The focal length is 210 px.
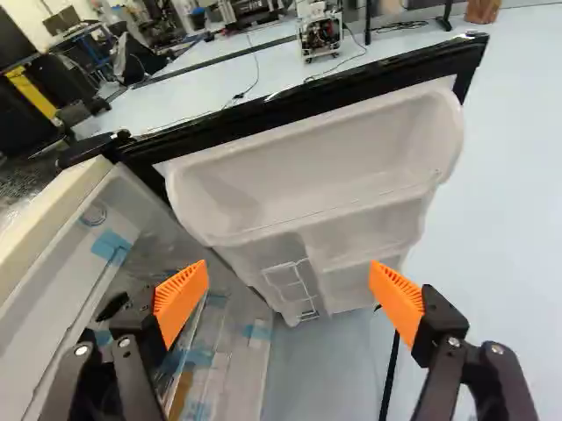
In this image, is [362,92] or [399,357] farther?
[399,357]

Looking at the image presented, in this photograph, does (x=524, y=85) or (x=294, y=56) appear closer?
(x=524, y=85)

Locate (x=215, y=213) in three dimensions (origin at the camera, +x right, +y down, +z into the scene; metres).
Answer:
(-0.121, -0.008, 0.343)

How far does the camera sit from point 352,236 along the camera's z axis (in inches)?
15.73

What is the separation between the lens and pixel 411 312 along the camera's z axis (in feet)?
0.401

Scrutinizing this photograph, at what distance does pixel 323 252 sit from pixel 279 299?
232mm

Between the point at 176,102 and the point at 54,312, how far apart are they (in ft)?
11.314

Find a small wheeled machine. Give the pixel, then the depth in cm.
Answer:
[319,37], 247.8 cm

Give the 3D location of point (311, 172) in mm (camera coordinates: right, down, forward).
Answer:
(33, -72, 324)

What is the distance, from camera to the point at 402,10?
267.1 cm

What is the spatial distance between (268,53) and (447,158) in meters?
4.007

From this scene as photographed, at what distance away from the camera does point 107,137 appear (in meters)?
0.264

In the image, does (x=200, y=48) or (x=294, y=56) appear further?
(x=200, y=48)

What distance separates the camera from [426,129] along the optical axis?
0.291 m

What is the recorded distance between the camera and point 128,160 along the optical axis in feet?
0.900

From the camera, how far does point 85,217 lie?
1.015 feet

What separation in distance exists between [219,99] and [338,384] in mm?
2997

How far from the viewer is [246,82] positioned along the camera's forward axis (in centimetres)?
277.1
